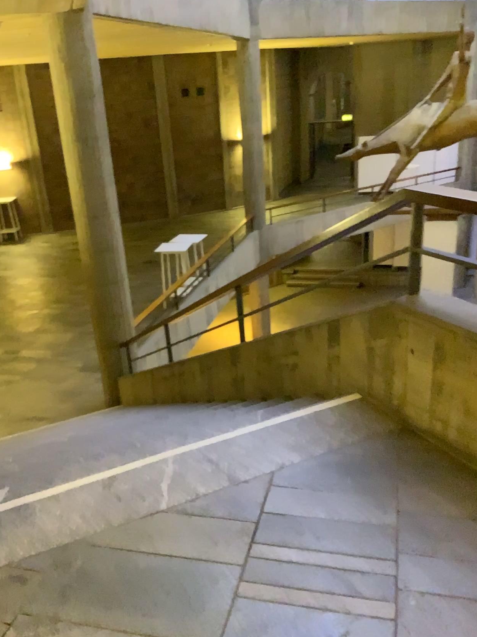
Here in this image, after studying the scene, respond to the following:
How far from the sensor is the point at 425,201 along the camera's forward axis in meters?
2.39

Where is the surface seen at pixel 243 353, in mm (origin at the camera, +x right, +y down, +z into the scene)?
(33, 234, 4092)

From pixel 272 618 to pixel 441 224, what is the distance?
62.2 inches

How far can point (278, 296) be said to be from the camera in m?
3.68

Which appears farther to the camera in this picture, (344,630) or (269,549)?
(269,549)

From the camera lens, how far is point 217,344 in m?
4.58

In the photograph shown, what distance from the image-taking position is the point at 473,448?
2.25 metres

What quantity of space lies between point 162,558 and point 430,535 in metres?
0.86

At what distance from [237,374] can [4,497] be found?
205 cm

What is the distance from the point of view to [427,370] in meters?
2.41

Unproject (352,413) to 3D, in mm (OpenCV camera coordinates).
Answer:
(504, 421, 2716)

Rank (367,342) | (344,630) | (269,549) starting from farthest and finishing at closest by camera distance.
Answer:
(367,342)
(269,549)
(344,630)

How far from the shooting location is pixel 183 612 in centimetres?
173

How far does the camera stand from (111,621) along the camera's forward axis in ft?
5.62

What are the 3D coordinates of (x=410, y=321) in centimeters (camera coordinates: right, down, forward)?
(68, 1, 246)

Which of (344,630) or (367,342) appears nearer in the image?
(344,630)

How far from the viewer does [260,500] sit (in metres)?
2.19

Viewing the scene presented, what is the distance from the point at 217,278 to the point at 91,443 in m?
1.36

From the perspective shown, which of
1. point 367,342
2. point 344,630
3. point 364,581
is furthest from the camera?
point 367,342

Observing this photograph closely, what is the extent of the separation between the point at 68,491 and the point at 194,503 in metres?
0.49

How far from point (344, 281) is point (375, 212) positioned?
45 cm

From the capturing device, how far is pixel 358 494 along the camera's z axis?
2.19 m
